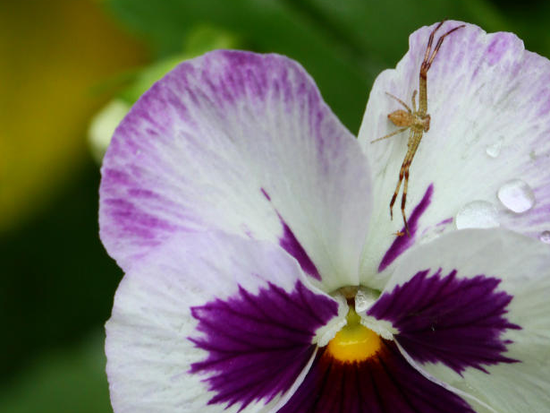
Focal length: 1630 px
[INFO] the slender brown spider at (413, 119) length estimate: 18 mm
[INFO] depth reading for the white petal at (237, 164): 138 mm
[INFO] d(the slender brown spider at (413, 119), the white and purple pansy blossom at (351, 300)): 19 mm
